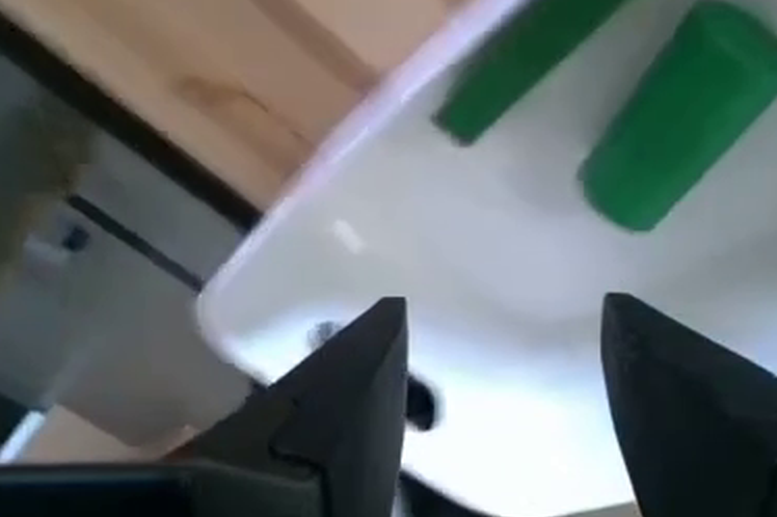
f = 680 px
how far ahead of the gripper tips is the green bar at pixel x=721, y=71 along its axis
7.5 centimetres ahead.

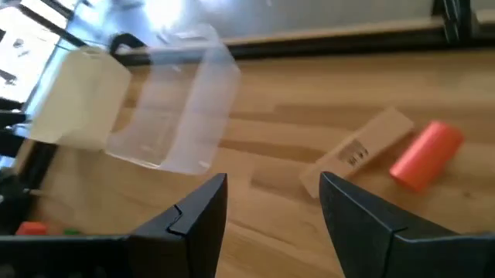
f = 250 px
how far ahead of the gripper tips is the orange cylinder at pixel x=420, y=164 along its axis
9.8 centimetres ahead.

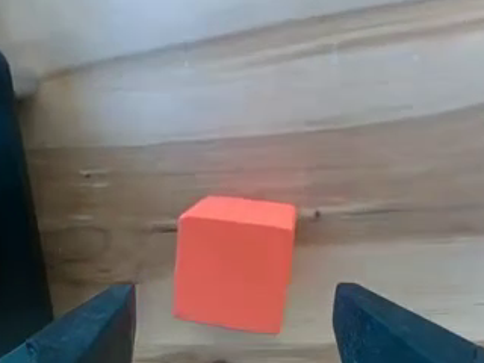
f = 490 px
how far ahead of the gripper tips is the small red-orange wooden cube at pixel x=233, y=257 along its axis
2.0 centimetres ahead.

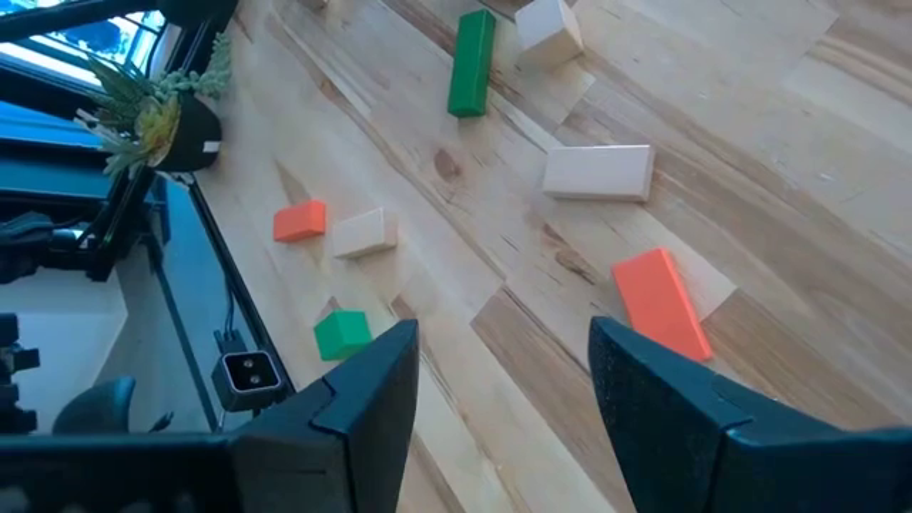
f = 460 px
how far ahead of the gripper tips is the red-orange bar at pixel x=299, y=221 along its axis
32.1 centimetres ahead.

